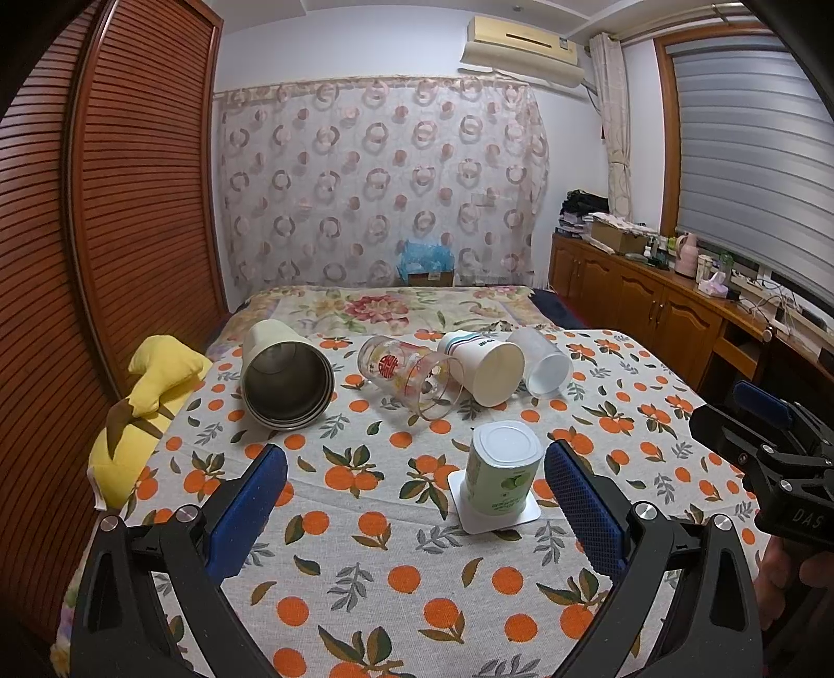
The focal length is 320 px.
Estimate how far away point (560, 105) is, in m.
1.67
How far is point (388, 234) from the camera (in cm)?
208.9
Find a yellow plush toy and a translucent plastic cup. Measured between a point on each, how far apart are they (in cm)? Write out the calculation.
Yellow plush toy: at (172, 370), depth ≈ 46.6 cm
Translucent plastic cup: at (409, 373), depth ≈ 29.4 cm
Difference across the image ≈ 44.8 cm
Depth difference = 46.6 - 29.4 = 17.2 cm
Distance = sqrt(difference across the image^2 + depth difference^2) = sqrt(44.8^2 + 17.2^2) = 48.0 cm
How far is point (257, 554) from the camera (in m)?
0.17
